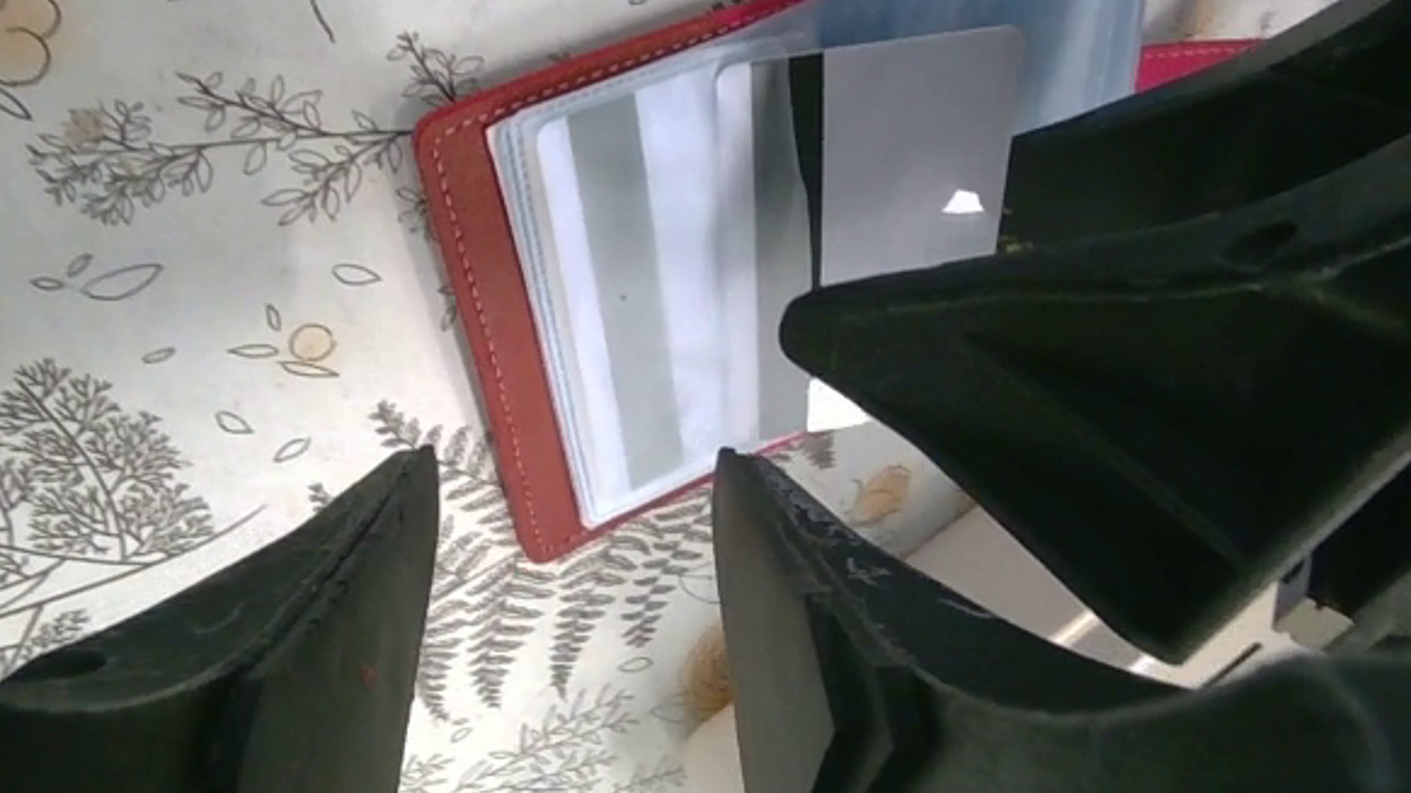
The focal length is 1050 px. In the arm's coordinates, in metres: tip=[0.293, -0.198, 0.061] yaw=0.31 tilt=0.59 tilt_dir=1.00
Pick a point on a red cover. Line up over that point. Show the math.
Red cover: pixel (459, 178)
Going straight down, the gripper lands at: (461, 332)
Error right in the picture ≈ 0.000 m
Error up in the picture ≈ 0.029 m
Picture right, in the arm's axes = (cos(yaw), sin(yaw)) = (cos(0.31), sin(0.31)) = (0.952, 0.305)
Picture up, in the arm's axes = (-sin(yaw), cos(yaw)) = (-0.305, 0.952)
Move = error right · picture right + error up · picture up = 0.000 · (0.952, 0.305) + 0.029 · (-0.305, 0.952) = (-0.009, 0.028) m
Goal = tip + move = (0.293, -0.198) + (-0.009, 0.028) = (0.284, -0.170) m
Distance to move = √((-0.009)² + 0.028²) = 0.029 m
Lined up to begin with (within 0.02 m)? 0.029 ≥ 0.02, so no
